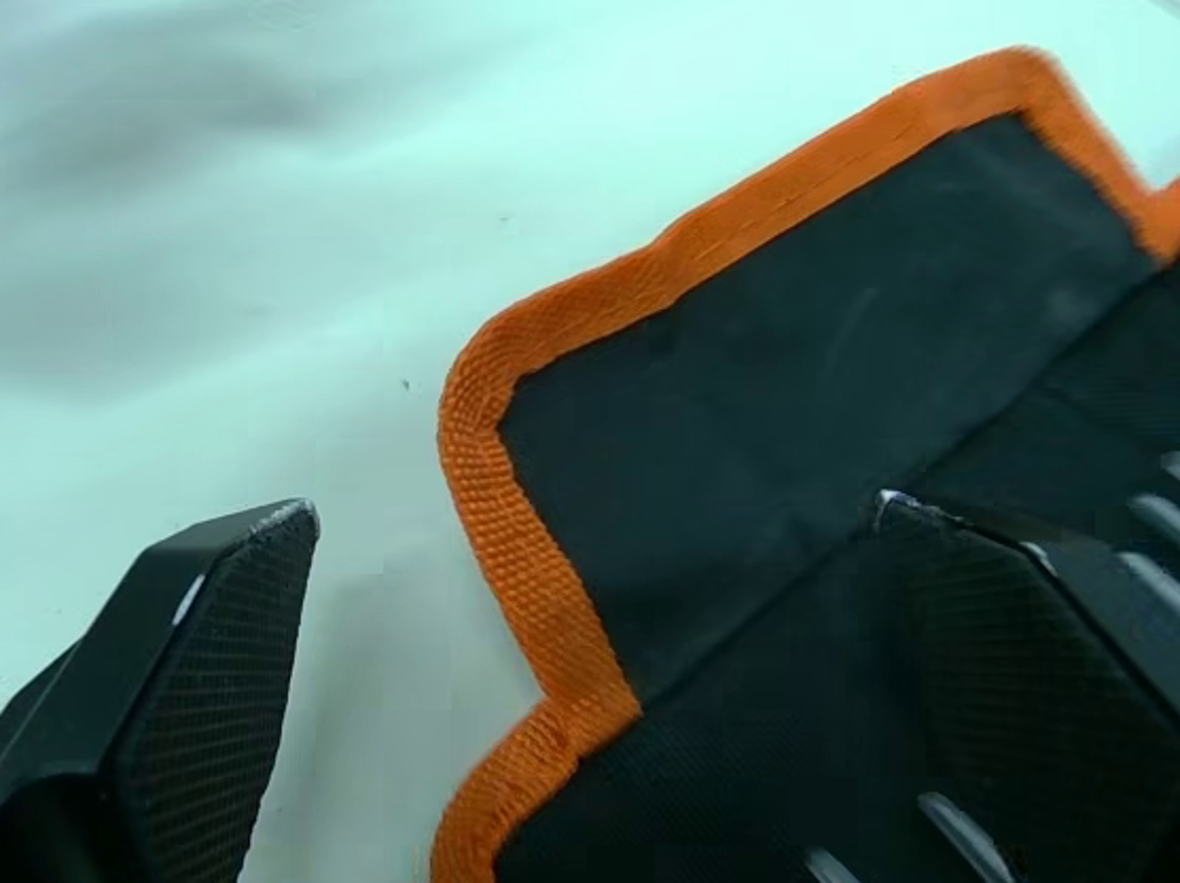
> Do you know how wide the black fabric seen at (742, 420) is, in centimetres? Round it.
Probably around 4 centimetres.
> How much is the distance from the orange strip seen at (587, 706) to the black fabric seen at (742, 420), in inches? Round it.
~2 inches
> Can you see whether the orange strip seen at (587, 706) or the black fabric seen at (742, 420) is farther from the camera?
Probably the black fabric.
